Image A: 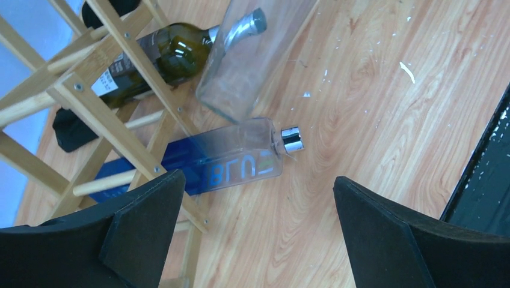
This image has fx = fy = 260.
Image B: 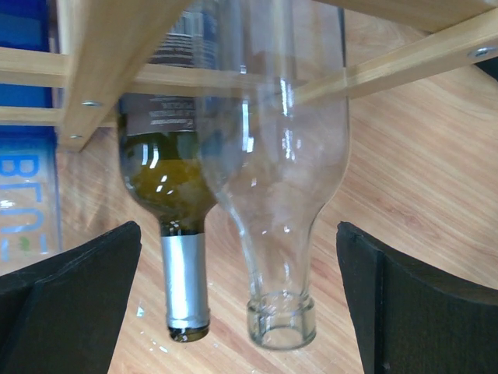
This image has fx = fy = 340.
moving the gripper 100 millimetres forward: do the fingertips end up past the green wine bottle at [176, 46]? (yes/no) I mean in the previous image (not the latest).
no
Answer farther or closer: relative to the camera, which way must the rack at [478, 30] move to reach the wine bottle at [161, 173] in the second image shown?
farther
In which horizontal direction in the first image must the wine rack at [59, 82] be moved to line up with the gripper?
right
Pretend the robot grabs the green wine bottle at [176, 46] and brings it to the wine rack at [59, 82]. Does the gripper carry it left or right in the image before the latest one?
left
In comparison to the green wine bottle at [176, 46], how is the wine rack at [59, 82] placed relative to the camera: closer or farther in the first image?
closer
